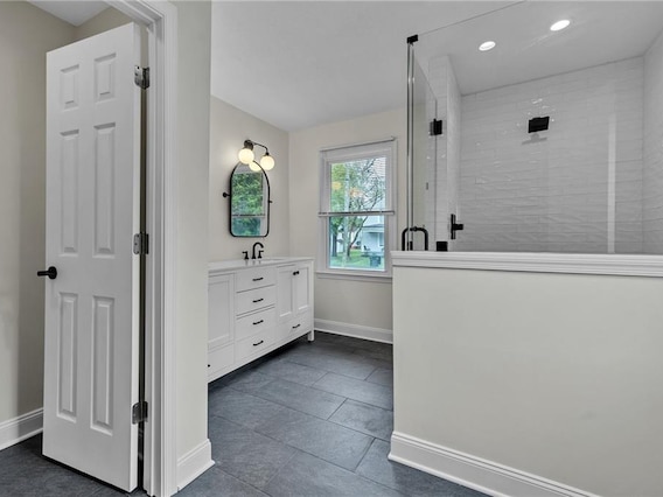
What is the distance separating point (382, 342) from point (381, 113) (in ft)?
8.33

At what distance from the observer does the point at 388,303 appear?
11.4ft

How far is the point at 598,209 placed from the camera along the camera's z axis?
2.03 metres

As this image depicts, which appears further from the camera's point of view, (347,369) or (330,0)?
(347,369)

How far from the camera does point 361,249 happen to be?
3677 millimetres

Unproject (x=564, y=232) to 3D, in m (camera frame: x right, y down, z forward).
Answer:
(1.52, -0.10, 2.10)

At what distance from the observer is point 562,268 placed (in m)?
1.29

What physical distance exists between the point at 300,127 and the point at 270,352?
2.67m

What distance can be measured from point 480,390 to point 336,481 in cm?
78

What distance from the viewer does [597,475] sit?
125 cm

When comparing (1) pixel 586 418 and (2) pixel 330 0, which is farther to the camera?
(2) pixel 330 0

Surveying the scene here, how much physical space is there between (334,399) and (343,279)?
1.72m

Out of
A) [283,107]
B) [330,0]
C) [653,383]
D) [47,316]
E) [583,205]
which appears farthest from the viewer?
[283,107]

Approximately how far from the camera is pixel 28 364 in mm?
1689

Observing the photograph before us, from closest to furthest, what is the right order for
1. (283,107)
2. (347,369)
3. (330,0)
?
1. (330,0)
2. (347,369)
3. (283,107)

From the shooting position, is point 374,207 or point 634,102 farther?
point 374,207

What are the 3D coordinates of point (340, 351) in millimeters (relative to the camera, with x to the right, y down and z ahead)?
(79, 1048, 3135)

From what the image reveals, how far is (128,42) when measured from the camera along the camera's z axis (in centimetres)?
127

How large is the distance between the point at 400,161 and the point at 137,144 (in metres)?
2.68

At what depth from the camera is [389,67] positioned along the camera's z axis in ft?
8.18

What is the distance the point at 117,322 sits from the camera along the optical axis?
1.30 meters

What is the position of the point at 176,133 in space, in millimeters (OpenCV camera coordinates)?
(-681, -504, 1318)

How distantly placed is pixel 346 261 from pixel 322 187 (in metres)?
0.97
